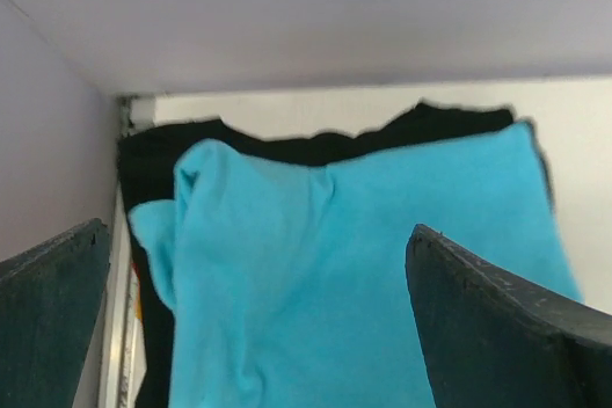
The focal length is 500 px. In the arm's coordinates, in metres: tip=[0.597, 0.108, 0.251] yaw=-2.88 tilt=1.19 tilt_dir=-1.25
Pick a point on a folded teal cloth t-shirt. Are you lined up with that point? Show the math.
Folded teal cloth t-shirt: at (344, 288)
Where the gripper would land if lowered vertically: (304, 276)
Offset right in the image ≈ 0.022 m
Offset up in the image ≈ -0.006 m
Image right, in the arm's axes = (cos(yaw), sin(yaw)) = (cos(-2.88), sin(-2.88)) = (-0.966, -0.259)
Image up, in the arm's axes = (-sin(yaw), cos(yaw)) = (0.259, -0.966)
Move = offset right × image right + offset up × image up = 0.022 × (-0.966, -0.259) + (-0.006) × (0.259, -0.966) = (-0.023, 0.000) m
New position = tip + move = (0.597, 0.108) + (-0.023, 0.000) = (0.574, 0.108) m
Distance to move = √((-0.023)² + 0.000²) = 0.023 m
Lined up (within 0.02 m)? 0.023 ≥ 0.02, so no
